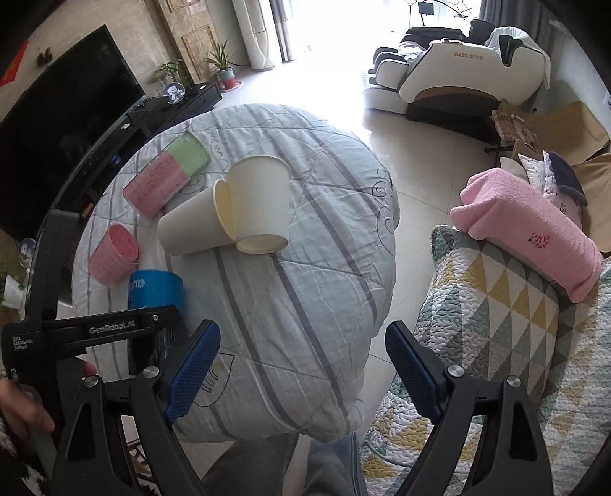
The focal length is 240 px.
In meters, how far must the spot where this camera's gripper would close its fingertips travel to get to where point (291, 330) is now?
0.092

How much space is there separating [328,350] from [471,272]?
0.544 m

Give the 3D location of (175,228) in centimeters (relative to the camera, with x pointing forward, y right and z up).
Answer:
(22.2, -13.3, 3.5)

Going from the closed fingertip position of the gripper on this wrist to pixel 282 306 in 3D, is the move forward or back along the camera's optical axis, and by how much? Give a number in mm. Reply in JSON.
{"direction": "forward", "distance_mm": 96}

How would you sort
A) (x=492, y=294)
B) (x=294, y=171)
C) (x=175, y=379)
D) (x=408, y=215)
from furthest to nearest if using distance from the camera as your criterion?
(x=408, y=215) → (x=492, y=294) → (x=294, y=171) → (x=175, y=379)

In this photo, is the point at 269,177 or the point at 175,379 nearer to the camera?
the point at 175,379

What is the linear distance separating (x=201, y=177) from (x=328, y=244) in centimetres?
21.9

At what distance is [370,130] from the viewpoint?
4.264 feet

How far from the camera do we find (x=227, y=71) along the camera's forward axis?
162.5cm

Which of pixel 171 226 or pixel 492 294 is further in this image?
pixel 492 294

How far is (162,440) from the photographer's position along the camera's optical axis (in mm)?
41

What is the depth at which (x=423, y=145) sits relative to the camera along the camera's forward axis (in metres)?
1.214

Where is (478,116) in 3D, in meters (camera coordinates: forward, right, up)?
(1.017, 1.195, 0.983)

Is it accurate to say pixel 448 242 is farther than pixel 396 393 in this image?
Yes

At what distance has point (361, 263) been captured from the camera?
0.773 ft

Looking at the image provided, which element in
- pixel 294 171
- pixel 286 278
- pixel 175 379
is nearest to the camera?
pixel 175 379

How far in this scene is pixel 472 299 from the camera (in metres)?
0.496

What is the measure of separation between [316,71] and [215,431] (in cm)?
257.0

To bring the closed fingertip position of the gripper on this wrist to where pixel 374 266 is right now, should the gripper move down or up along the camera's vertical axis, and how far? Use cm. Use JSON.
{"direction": "up", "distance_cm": 3.2}

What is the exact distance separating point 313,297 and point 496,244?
0.658 meters

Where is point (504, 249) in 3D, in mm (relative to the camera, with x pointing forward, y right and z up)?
(524, 624, 37)

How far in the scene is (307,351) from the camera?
0.207 meters

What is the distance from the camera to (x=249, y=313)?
0.743ft

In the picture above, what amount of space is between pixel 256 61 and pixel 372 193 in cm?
262.5

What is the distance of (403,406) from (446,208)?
981mm

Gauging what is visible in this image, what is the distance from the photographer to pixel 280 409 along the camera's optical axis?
0.193 metres

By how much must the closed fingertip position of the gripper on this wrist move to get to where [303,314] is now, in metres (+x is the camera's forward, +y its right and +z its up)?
(0.091, 0.001, -0.013)
